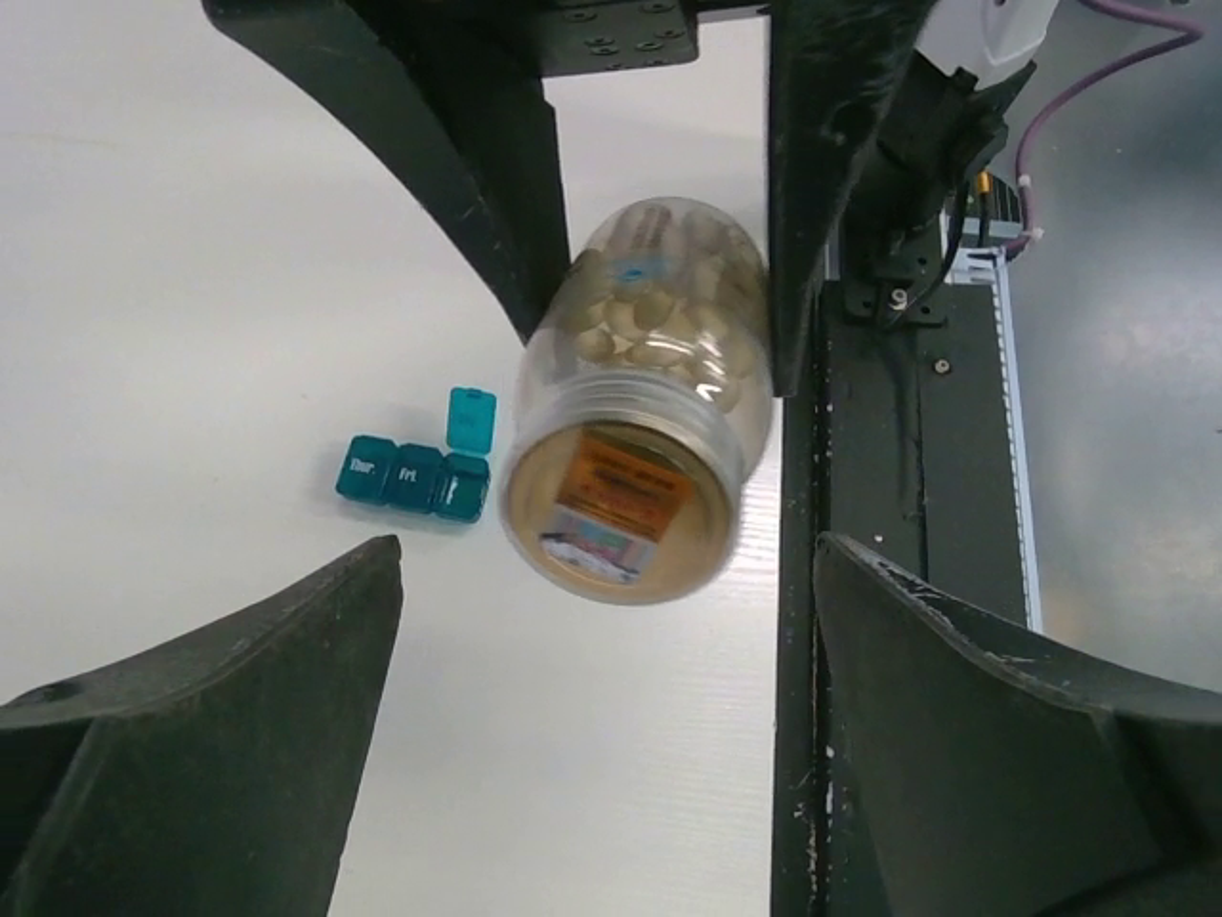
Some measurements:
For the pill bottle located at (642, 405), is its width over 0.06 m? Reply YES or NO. NO
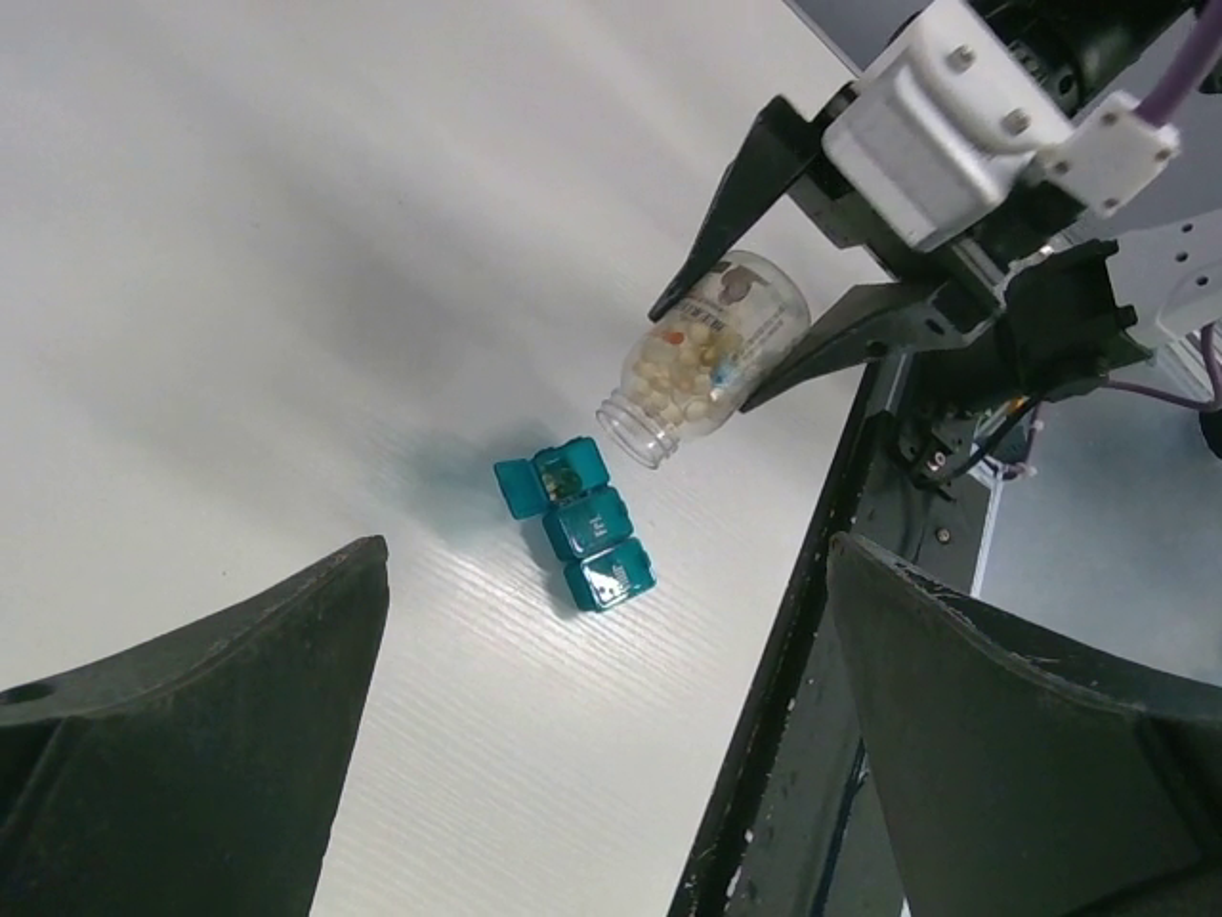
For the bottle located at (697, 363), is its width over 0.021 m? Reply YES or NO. YES
